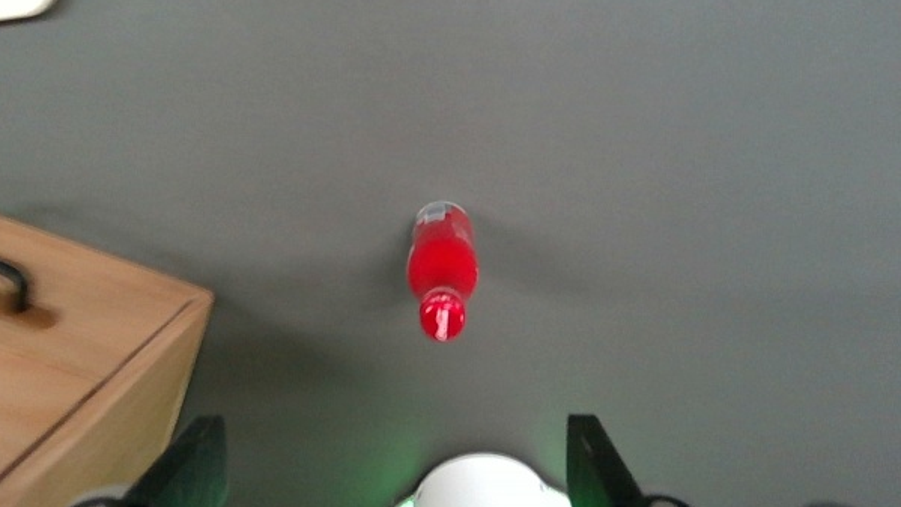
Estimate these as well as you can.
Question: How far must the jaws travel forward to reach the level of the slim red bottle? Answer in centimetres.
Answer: 23.1 centimetres

